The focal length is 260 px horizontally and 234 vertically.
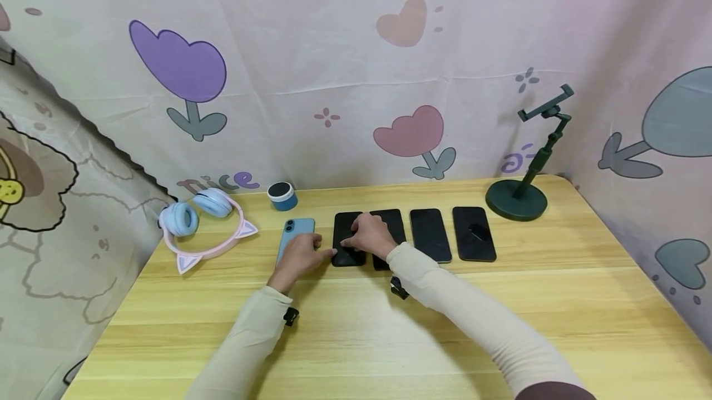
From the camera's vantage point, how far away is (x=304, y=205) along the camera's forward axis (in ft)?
2.135

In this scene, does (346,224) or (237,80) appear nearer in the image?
(237,80)

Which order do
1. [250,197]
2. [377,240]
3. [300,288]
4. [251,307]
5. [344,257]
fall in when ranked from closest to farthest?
[251,307] → [377,240] → [300,288] → [344,257] → [250,197]

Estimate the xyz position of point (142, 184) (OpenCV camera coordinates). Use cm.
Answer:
(-50.0, -3.8, 58.5)

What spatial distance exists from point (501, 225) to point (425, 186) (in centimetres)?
20.1

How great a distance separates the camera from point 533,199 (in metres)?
0.575

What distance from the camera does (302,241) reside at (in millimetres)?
475

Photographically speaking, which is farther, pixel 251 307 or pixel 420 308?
pixel 420 308

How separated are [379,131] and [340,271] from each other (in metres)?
0.335

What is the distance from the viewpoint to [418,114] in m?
0.523

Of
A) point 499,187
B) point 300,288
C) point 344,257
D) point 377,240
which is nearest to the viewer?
point 377,240

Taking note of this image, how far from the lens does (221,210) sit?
0.609 meters

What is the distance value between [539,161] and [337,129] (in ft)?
1.327

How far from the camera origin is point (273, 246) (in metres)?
0.576

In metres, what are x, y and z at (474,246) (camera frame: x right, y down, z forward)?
(0.429, 0.204, 0.992)

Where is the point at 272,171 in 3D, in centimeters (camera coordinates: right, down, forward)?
(-22.5, -7.5, 64.0)

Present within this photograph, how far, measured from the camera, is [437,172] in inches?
25.85

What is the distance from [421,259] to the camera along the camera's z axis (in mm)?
395

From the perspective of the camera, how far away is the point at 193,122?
1.698 ft

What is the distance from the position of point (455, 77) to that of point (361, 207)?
1.156 ft

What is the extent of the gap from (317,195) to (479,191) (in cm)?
40.8

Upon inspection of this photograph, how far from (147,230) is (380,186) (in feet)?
1.811

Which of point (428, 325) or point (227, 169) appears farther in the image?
point (227, 169)
